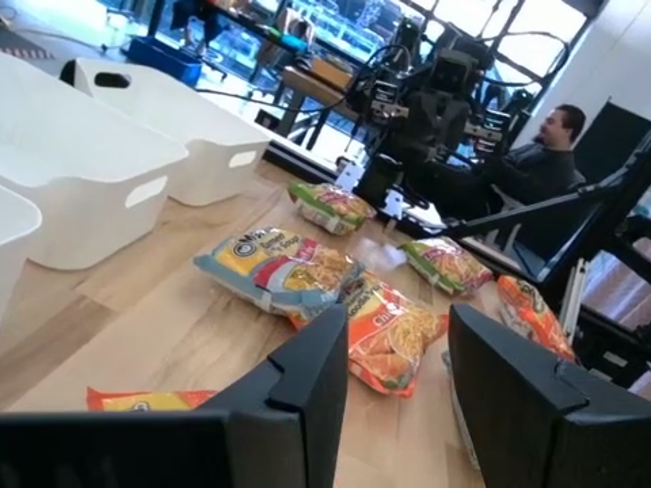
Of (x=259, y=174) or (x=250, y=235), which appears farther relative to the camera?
(x=259, y=174)

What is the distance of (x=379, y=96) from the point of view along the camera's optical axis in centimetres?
57.6

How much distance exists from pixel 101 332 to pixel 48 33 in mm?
3894

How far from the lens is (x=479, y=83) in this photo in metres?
0.57

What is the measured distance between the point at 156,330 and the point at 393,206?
52.7 centimetres

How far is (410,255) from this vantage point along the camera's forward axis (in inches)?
24.92

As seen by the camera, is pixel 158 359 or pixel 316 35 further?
pixel 316 35

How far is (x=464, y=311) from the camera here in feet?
0.32

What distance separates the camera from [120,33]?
3868mm

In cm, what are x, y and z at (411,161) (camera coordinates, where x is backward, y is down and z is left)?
(-74.1, -13.9, -14.8)

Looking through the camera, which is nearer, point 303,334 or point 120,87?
point 303,334

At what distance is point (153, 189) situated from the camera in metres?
0.37

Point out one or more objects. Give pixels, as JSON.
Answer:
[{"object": "seated person", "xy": [547, 141]}]

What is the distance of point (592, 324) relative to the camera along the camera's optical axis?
2.619 feet

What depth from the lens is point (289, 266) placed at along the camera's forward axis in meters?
0.39

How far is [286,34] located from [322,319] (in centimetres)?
343.5

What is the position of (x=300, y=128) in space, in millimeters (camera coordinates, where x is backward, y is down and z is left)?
(-2754, -719, 150)

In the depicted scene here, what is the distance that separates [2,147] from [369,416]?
40.9 centimetres
